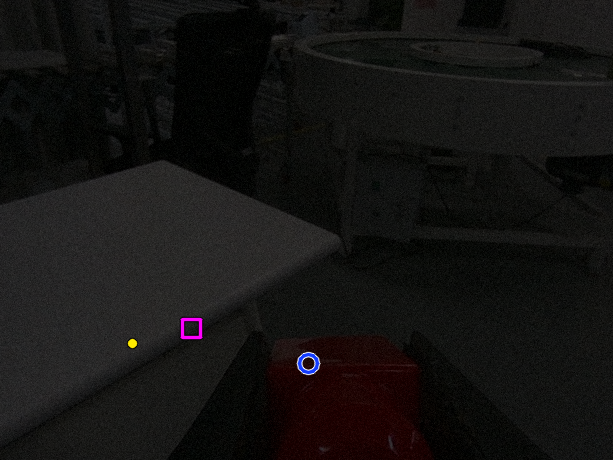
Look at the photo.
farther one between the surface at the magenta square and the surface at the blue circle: the surface at the magenta square
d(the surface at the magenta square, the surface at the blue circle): 45 centimeters
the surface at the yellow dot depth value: 46 centimeters
